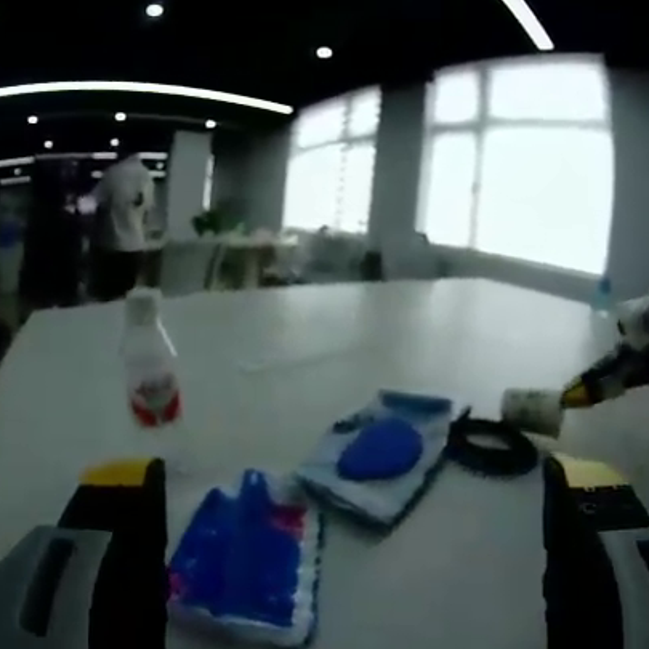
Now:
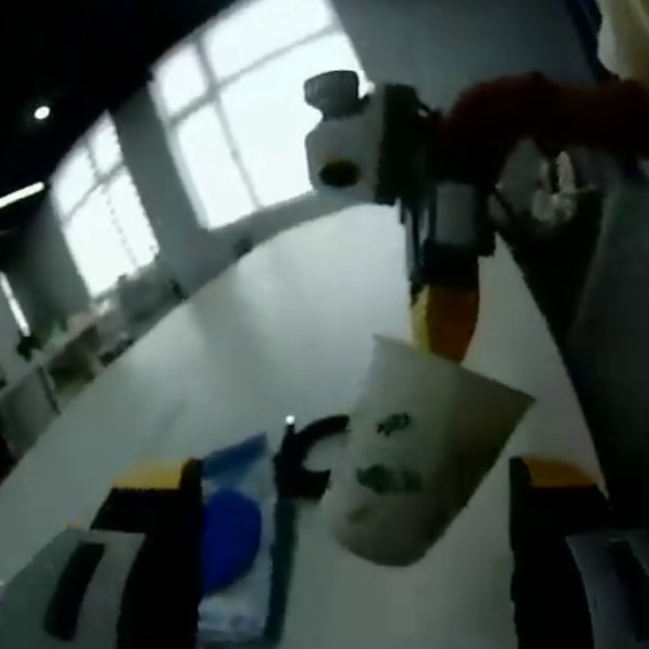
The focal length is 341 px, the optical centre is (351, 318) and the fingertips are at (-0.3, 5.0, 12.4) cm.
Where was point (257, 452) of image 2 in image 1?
[438, 411]
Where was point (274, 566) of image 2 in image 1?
[422, 483]
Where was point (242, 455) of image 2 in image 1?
[422, 407]
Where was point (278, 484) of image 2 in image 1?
[448, 438]
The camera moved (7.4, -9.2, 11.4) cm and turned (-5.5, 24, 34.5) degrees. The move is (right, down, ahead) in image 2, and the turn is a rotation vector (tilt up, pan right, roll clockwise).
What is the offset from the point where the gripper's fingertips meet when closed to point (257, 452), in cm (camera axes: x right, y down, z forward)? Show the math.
In image 1: (438, 411)
Lens distortion: too large to triangulate
Estimated depth: about 31.5 cm
Right of the camera: about -9.5 cm
Down from the camera: about 13.6 cm
Offset = (right, down, depth) - fingertips = (-9.5, 13.6, 31.5) - (-0.3, 5.0, 12.4) = (-9.2, 8.6, 19.1) cm
Between the fingers? no
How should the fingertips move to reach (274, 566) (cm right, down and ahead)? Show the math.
In image 1: (422, 483)
Lens distortion: too large to triangulate
Estimated depth: about 20.5 cm
Right of the camera: about -5.8 cm
Down from the camera: about 19.1 cm
Offset = (right, down, depth) - fingertips = (-5.8, 19.1, 20.5) - (-0.3, 5.0, 12.4) = (-5.5, 14.1, 8.1) cm
Between the fingers? no
